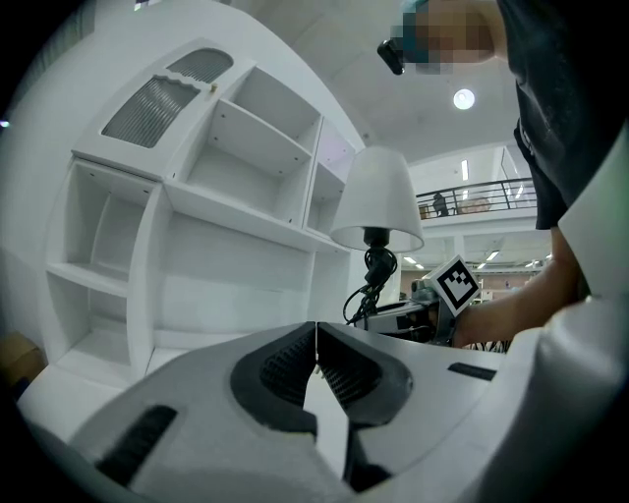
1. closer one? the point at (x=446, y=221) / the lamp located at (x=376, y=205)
It looks like the lamp located at (x=376, y=205) is nearer.
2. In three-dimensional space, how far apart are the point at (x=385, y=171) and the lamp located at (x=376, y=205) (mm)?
Best guess: 70 mm.
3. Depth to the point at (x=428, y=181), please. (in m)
Approximately 3.940 m.
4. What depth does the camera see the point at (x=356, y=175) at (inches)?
Around 9.0 in.
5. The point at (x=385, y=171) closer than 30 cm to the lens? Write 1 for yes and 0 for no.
1
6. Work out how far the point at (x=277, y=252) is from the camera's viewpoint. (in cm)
It's about 68.5 cm away.
